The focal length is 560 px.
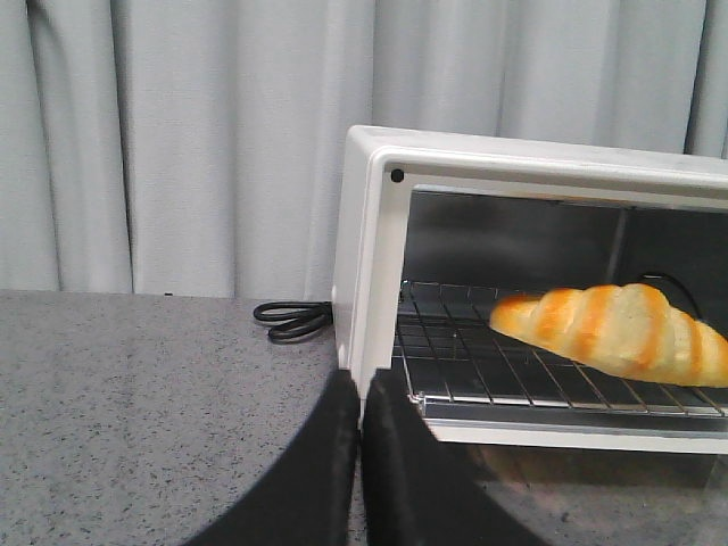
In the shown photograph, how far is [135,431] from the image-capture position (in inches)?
15.22

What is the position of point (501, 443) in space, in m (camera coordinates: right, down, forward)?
(0.086, 0.121, 0.355)

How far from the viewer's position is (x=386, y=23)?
1.864ft

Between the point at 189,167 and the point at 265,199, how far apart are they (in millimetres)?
85

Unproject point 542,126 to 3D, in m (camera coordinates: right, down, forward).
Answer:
(0.181, -0.126, 0.574)

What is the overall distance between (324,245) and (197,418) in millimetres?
254

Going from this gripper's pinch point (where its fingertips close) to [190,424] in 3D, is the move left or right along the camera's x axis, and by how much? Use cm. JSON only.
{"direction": "left", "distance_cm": 12.3}

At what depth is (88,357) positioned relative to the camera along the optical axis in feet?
1.571

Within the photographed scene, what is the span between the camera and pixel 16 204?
0.576 meters

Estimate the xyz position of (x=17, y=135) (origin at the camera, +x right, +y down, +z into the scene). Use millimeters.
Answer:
(-342, -113, 558)

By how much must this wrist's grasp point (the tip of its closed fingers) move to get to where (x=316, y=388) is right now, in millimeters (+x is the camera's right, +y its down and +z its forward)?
(-39, 80, 345)

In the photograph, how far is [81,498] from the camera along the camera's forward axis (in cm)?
32.2

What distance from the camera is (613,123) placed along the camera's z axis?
0.601m

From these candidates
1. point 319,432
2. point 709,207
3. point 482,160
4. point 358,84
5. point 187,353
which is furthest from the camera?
point 358,84

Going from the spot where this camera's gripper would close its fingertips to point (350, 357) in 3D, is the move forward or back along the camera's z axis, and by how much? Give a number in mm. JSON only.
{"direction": "forward", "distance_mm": 237}

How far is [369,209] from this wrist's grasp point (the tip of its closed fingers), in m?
0.209

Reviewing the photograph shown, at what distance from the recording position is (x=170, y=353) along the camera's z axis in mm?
498

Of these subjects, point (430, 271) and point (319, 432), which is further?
point (430, 271)

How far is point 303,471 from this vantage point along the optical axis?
0.075 metres

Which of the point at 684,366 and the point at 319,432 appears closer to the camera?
the point at 319,432

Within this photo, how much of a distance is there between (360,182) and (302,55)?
27.8 cm

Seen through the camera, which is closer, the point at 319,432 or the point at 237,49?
the point at 319,432

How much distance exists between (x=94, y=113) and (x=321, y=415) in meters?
0.558

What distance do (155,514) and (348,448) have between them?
0.286 metres

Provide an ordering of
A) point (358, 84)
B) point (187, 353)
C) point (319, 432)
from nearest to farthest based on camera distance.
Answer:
point (319, 432), point (187, 353), point (358, 84)

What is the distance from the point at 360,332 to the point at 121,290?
1.248 feet

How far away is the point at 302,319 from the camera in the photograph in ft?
1.878
